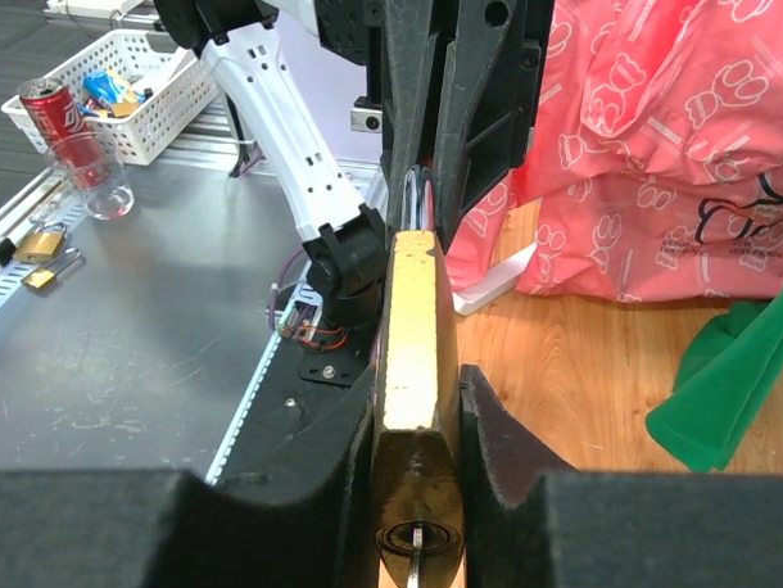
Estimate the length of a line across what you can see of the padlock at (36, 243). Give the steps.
Physical size: about 6.0 cm
Opposite edges: (19, 243), (64, 243)
Apparent size = 64 - 19 = 45 px
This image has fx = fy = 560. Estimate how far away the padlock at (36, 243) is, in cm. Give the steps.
Distance from the camera = focal length * physical size / apparent size = 560 * 6.0 / 45 = 74.7 cm
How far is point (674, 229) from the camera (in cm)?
61.3
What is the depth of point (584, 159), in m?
0.50
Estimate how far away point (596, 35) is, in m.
0.44
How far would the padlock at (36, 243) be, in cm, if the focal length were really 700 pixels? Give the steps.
Distance from the camera = focal length * physical size / apparent size = 700 * 6.0 / 45 = 93.3 cm
